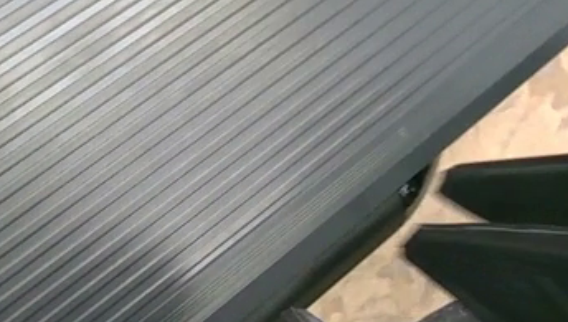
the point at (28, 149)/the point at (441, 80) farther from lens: the point at (441, 80)
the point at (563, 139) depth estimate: 0.38 metres
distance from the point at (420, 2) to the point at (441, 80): 0.02 metres
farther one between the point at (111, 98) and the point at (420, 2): the point at (420, 2)
